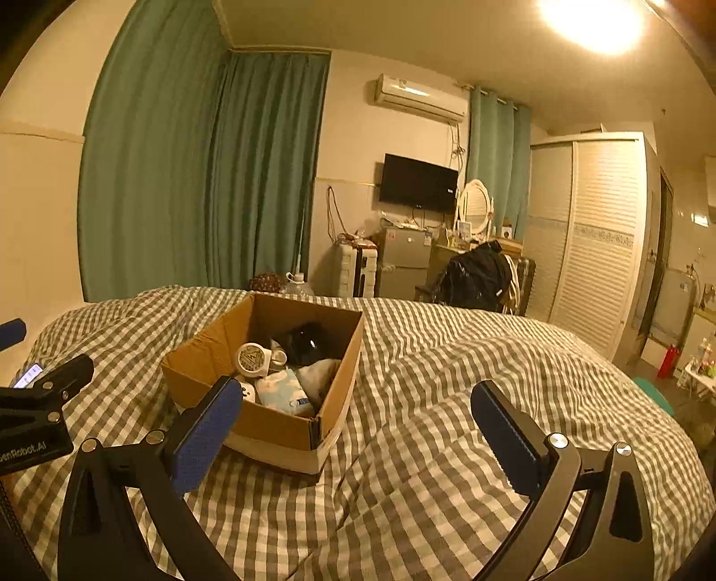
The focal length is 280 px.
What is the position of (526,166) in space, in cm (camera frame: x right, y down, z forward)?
(187.3, -149.4, 239.6)

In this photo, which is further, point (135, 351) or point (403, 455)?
point (135, 351)

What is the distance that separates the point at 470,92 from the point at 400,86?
35.24 inches

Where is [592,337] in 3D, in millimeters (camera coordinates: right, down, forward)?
(2027, 323, 1734)

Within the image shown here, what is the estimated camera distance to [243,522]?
0.18 m

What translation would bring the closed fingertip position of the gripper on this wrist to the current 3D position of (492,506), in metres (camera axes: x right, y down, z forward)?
(0.090, 0.103, 0.002)

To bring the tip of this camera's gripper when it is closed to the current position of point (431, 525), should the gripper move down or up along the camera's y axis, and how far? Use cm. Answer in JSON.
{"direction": "down", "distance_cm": 11.2}

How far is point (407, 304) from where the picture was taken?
656 millimetres

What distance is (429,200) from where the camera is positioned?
7.733ft

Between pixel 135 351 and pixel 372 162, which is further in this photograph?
pixel 372 162

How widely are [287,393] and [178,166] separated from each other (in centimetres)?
172.6

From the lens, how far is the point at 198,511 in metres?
0.17

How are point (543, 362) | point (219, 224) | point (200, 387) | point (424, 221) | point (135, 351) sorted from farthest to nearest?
point (424, 221) > point (219, 224) > point (543, 362) > point (135, 351) > point (200, 387)

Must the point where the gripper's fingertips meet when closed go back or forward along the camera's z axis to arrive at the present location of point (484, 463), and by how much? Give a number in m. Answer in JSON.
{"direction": "forward", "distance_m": 0.052}

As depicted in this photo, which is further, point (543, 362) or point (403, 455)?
point (543, 362)

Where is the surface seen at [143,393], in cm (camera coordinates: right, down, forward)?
(-27.1, 11.9, 25.7)

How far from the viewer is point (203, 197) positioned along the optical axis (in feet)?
6.42

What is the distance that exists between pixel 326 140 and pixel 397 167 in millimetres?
659

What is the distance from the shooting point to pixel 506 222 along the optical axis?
2561mm

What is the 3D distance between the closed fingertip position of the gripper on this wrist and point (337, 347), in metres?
0.29

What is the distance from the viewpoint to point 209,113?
1.64 m

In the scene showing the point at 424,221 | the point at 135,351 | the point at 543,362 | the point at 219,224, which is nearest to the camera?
the point at 135,351

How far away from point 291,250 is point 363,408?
85.77 inches

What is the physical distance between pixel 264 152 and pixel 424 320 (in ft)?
7.14

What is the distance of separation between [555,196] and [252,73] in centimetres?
314.5

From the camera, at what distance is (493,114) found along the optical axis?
215.5cm

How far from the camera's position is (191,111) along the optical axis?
1269 millimetres
